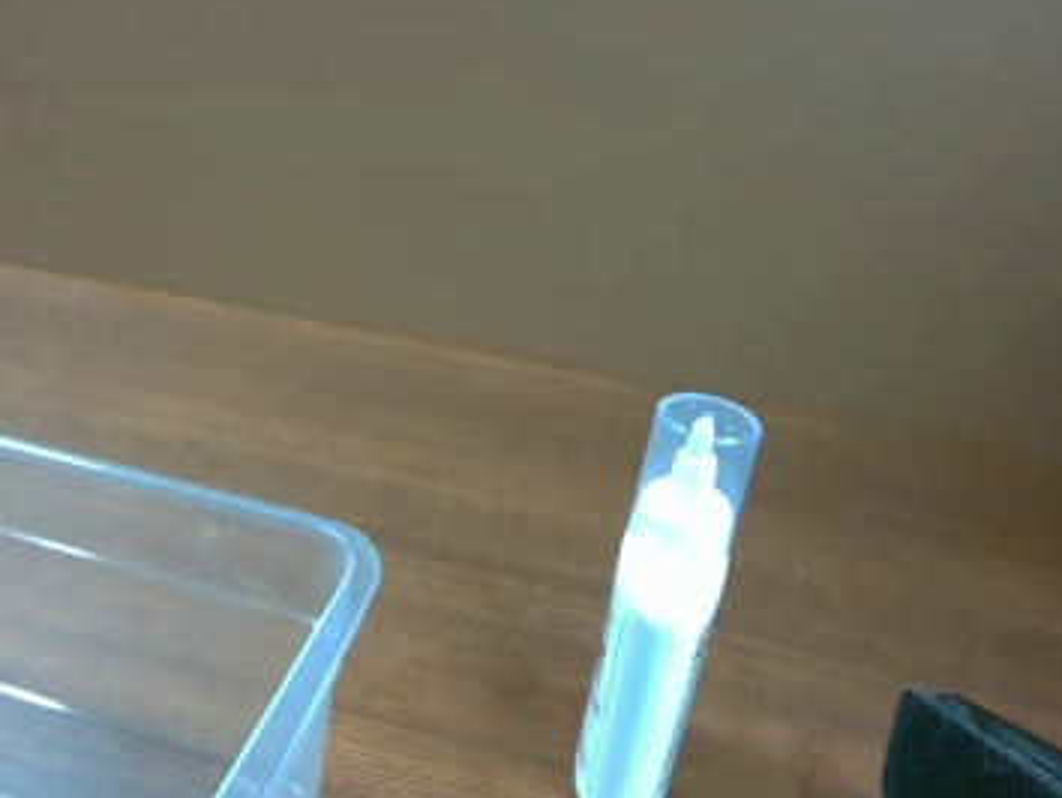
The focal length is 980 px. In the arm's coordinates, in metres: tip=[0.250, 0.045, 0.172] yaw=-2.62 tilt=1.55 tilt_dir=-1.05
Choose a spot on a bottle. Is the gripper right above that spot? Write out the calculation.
Bottle: pixel (673, 562)
Where the gripper would land: below the image
Error right in the image ≈ 0.072 m
Error up in the image ≈ 0.152 m
Image right, in the arm's axes = (cos(yaw), sin(yaw)) = (cos(-2.62), sin(-2.62)) = (-0.867, -0.498)
Image up, in the arm's axes = (-sin(yaw), cos(yaw)) = (0.498, -0.867)
Move = error right × image right + error up × image up = 0.072 × (-0.867, -0.498) + 0.152 × (0.498, -0.867) = (0.013, -0.168) m
New position = tip + move = (0.250, 0.045) + (0.013, -0.168) = (0.263, -0.123) m
Length of the move = √(0.013² + (-0.168)²) = 0.169 m
Lined up (within 0.02 m)? 0.169 ≥ 0.02, so no
